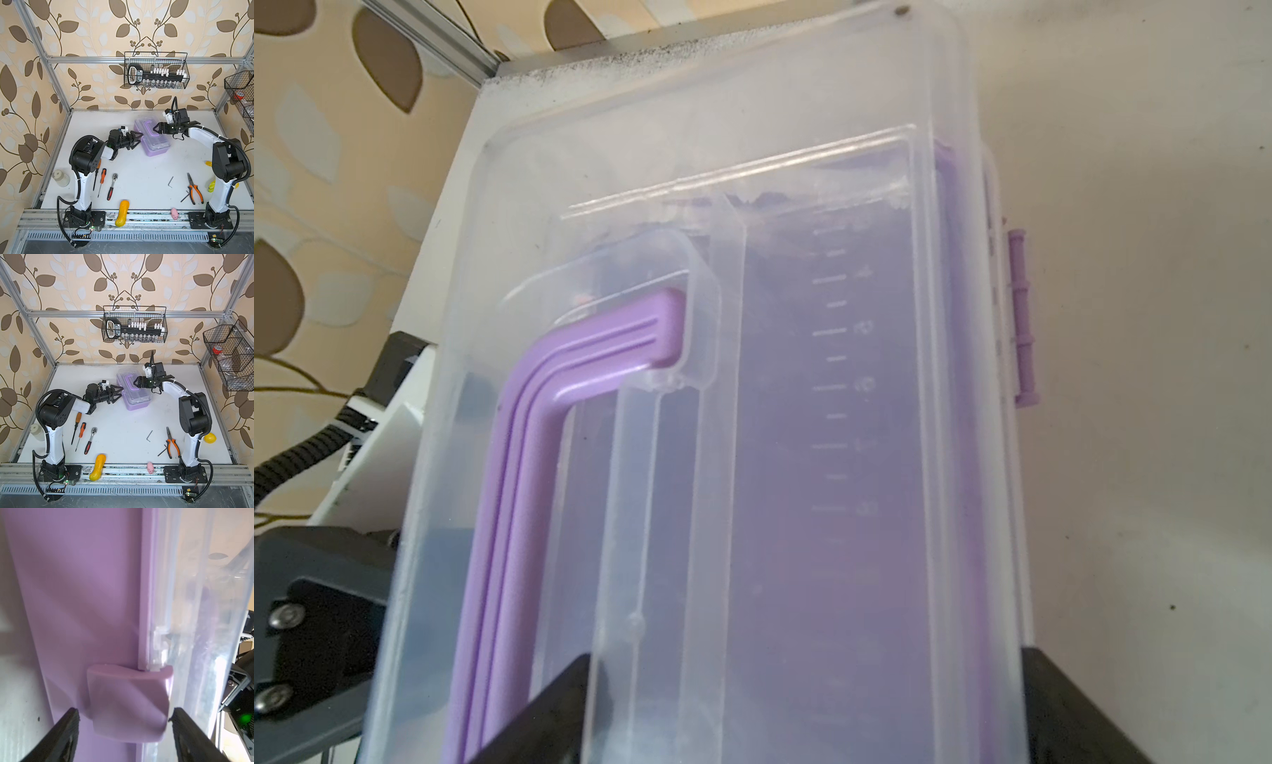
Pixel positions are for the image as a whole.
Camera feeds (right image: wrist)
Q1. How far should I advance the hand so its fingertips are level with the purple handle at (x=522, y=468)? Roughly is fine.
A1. 3 cm.

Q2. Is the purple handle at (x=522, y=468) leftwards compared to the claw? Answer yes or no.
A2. Yes.

